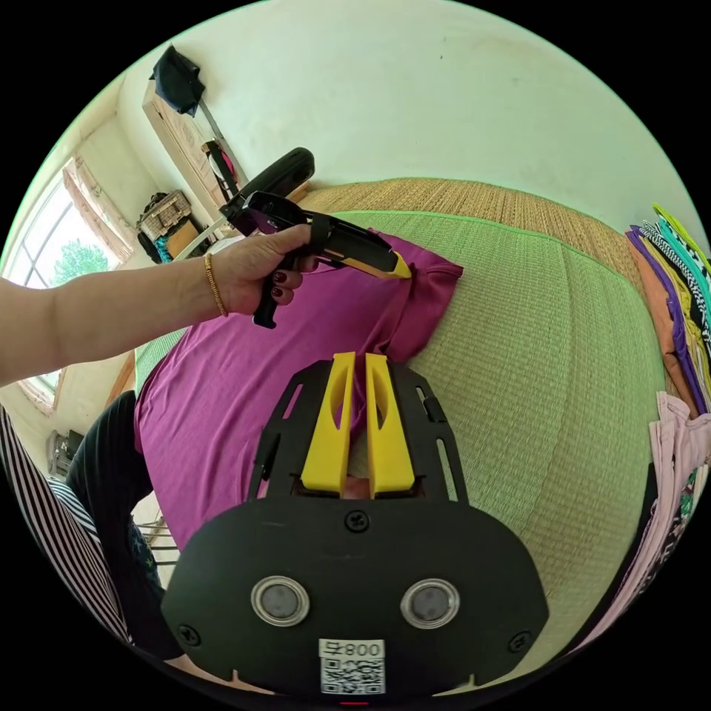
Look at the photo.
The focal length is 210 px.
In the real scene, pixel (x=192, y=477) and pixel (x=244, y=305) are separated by 0.216 meters, point to point.
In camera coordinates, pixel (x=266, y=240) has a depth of 0.142 meters.
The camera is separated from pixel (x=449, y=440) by 0.072 meters.
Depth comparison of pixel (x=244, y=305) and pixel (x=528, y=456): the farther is pixel (x=244, y=305).
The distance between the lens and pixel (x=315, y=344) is 0.231 meters.
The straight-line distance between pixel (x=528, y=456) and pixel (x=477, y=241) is 0.287 meters.
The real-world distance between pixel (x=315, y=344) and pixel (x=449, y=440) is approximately 0.185 meters.
